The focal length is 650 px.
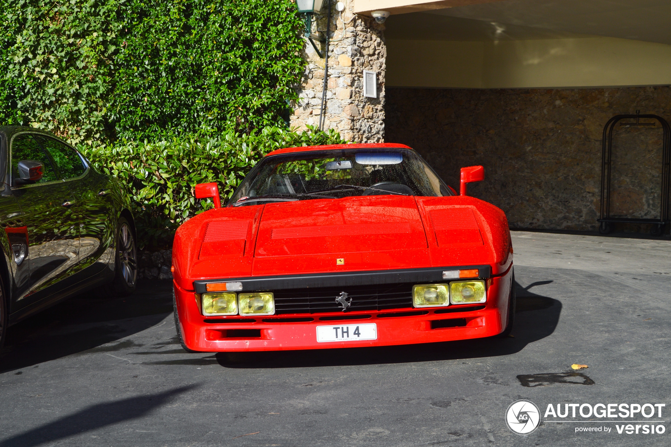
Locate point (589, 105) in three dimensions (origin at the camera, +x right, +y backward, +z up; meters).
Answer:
(4.86, -12.35, 2.27)

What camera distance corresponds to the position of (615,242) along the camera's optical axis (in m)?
9.83

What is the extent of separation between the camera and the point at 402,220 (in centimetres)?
376

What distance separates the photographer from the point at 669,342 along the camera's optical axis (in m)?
3.98

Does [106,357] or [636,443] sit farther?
[106,357]

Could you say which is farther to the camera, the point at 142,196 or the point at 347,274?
the point at 142,196

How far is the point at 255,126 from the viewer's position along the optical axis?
902 cm

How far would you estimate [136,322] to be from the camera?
4.99 metres

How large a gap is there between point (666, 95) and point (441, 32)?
13.9 feet

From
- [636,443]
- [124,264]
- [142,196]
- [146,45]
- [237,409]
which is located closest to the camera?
[636,443]

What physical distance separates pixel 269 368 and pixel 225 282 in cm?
65

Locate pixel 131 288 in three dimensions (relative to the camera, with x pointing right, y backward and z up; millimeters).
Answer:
(-1885, -5973, -605)

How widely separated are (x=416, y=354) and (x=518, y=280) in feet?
9.43

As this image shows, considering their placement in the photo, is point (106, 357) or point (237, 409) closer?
point (237, 409)

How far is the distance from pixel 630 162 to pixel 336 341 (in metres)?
10.4

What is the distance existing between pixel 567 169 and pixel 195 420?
36.8 ft

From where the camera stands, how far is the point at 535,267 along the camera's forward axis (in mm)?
7066

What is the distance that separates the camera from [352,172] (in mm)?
4750

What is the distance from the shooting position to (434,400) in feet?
9.96

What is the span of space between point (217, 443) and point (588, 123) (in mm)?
11478

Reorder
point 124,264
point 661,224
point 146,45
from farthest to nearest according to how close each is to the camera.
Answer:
point 661,224 → point 146,45 → point 124,264

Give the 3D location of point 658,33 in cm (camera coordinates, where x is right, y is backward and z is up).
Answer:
(491, -982, 289)

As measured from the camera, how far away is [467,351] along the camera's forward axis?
12.5 feet
